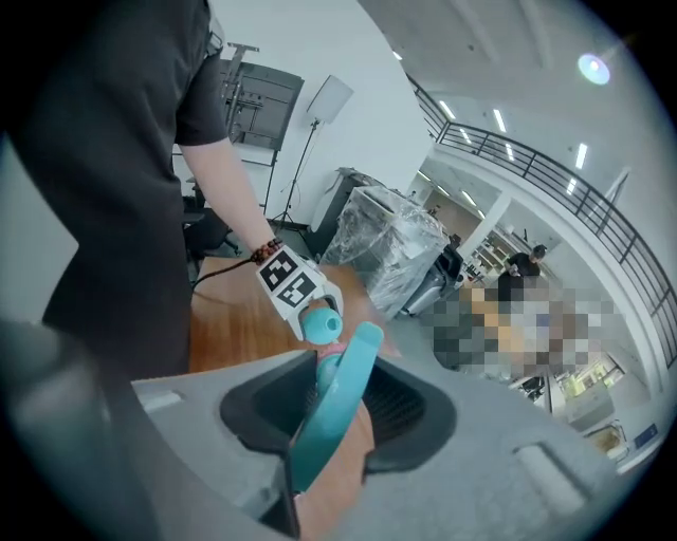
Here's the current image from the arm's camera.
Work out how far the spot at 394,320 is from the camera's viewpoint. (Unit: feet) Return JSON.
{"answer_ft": 5.3}
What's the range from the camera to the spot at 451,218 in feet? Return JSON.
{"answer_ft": 14.8}
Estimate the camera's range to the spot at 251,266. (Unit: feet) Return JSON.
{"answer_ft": 1.6}
